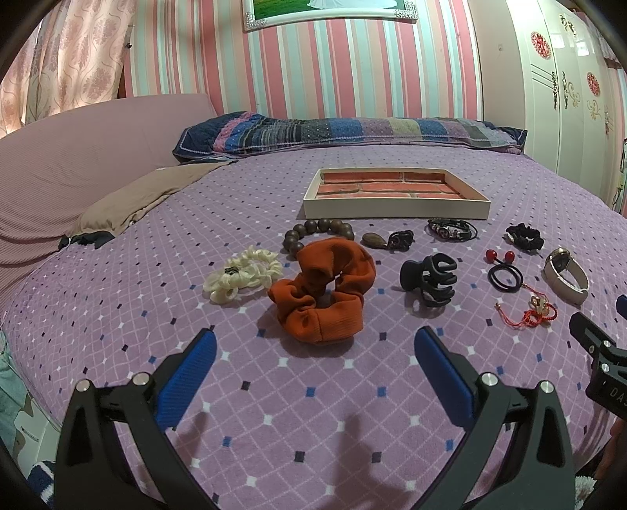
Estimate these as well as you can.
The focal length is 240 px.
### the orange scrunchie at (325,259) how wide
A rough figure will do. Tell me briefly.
Measured across, the orange scrunchie at (325,259) comes to 6 cm.

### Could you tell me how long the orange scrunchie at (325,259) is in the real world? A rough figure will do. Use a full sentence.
Measured end to end, the orange scrunchie at (325,259) is approximately 9 cm.

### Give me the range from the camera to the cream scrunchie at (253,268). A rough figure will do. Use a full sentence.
Looking through the camera, the cream scrunchie at (253,268) is about 22 cm away.

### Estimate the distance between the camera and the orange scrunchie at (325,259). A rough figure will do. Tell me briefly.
The depth of the orange scrunchie at (325,259) is 19 cm.

